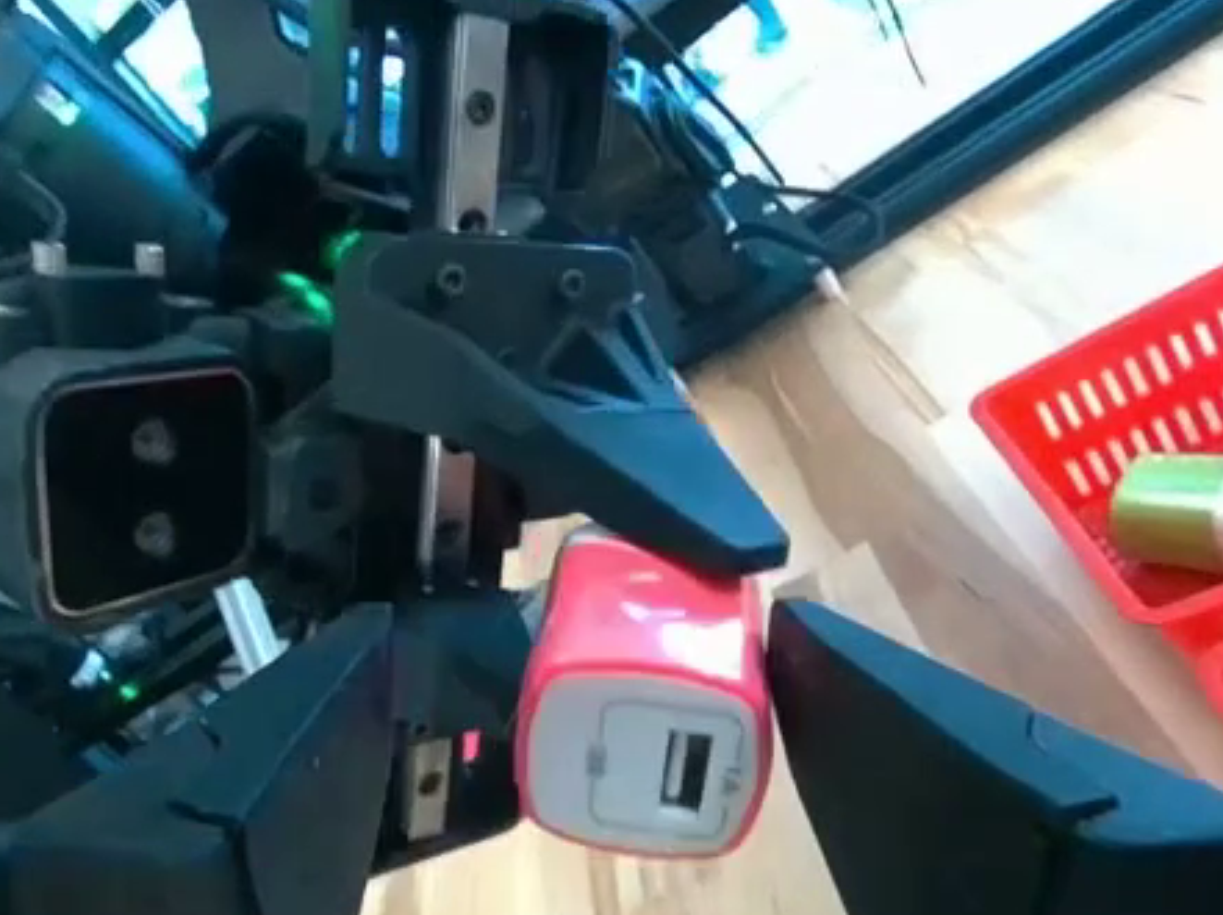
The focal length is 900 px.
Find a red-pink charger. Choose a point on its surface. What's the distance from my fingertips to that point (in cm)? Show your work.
Where the fingertips would meet: at (600, 629), depth ~ 10.9 cm
Red-pink charger: at (647, 716), depth ~ 10.6 cm
Ahead = object depth - fingertip depth = 10.6 - 10.9 = -0.3 cm
Right of the fingertips ~ 0.5 cm
Down from the fingertips ~ 1.0 cm
Straight-line distance = sqrt(ahead**2 + right**2 + down**2) = sqrt((-0.3)**2 + 0.5**2 + 1.0**2) = 1.2 cm
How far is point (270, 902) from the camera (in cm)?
6.4
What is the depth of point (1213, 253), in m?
0.360
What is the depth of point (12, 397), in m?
0.145
